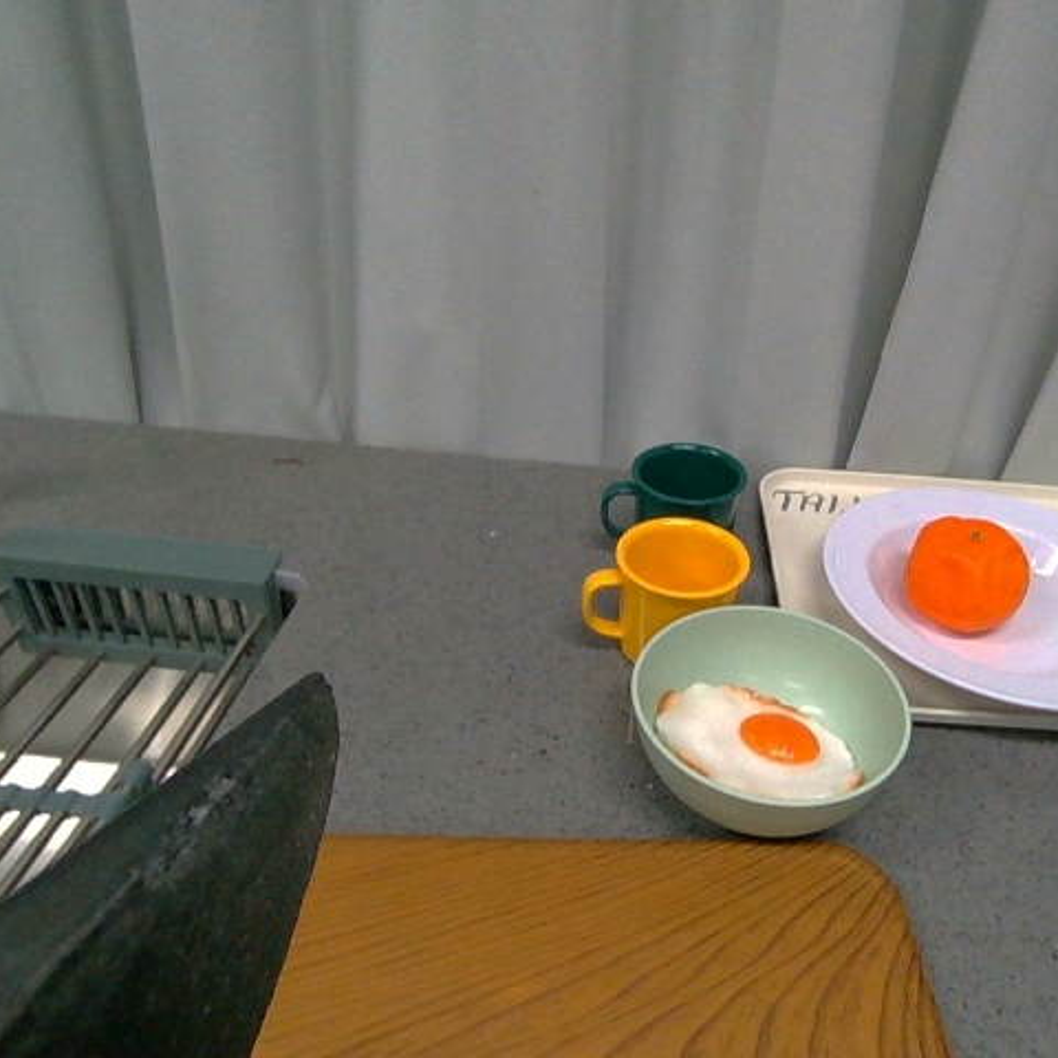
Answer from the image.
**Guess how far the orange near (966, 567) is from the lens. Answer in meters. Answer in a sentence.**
The orange near (966, 567) sits 0.531m from the camera.

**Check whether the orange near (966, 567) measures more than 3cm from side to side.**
Yes.

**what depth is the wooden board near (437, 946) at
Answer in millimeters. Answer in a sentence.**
Along the camera's viewing axis, the wooden board near (437, 946) is 354mm out.

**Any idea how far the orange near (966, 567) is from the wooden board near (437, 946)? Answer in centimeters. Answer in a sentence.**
distance from the orange near (966, 567) to the wooden board near (437, 946) is roughly 36.6cm

